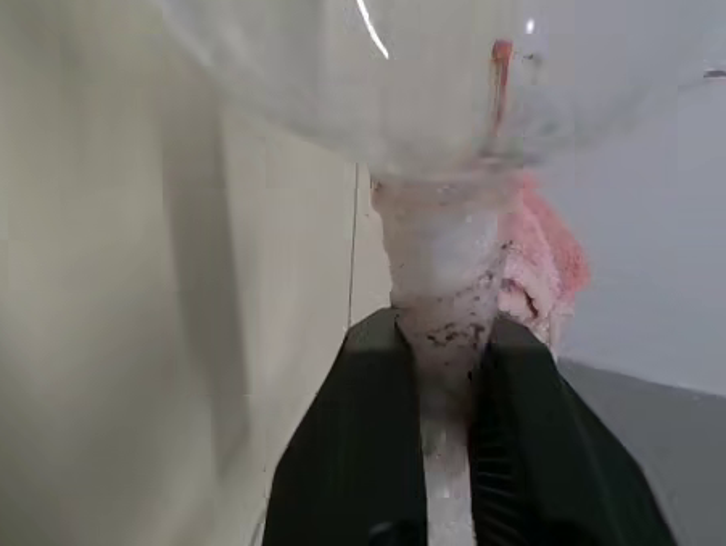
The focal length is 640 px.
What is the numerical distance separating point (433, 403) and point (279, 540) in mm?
28

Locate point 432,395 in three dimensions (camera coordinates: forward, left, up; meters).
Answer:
(0.081, -0.009, -0.016)

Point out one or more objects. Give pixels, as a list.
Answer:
- wine glass (466, 24)

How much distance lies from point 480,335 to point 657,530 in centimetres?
2.8

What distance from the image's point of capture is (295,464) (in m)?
0.065

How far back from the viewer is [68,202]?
0.080 m

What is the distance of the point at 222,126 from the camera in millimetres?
108

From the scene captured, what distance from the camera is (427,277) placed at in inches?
2.94

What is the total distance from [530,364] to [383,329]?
0.74 inches

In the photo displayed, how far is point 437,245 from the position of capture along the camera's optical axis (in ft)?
0.237

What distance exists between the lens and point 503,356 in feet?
0.248

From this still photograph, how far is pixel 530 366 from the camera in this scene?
2.93 inches

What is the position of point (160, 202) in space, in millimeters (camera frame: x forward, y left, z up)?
(97, 31, 11)

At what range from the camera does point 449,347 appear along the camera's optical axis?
0.256ft
